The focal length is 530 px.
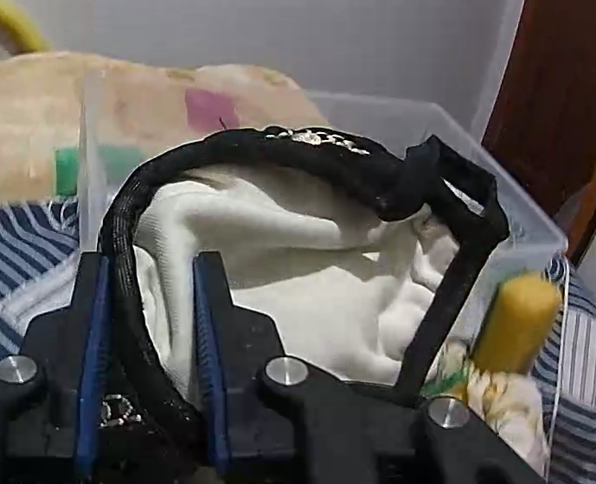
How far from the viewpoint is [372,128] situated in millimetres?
375

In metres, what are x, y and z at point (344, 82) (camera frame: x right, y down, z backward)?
(0.193, -0.596, -1.974)

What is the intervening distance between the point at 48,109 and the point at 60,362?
0.659 metres

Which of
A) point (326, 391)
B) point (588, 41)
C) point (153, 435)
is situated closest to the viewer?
point (326, 391)

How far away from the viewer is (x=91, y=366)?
0.081 metres

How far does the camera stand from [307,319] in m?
0.136

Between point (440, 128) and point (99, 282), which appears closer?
point (99, 282)

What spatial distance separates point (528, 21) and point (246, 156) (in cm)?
244.0

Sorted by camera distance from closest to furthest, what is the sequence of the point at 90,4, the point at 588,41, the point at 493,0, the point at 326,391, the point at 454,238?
1. the point at 326,391
2. the point at 454,238
3. the point at 90,4
4. the point at 588,41
5. the point at 493,0

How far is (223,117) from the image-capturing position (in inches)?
31.36

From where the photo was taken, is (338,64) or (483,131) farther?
(483,131)

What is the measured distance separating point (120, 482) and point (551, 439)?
0.869 ft

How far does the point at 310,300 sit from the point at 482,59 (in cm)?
246.7

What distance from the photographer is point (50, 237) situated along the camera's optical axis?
275mm

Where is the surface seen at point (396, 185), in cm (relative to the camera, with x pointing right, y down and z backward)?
(2.8, -1.5, -14.6)

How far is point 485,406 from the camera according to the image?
21.0cm

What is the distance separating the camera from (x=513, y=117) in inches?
89.66

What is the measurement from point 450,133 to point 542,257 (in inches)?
5.07

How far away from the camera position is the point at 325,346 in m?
0.134

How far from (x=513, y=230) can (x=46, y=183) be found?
446 millimetres

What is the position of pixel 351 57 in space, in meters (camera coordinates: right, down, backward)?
(0.222, -0.678, -1.920)

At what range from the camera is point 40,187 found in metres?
0.505

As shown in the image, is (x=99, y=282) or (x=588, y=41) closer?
(x=99, y=282)
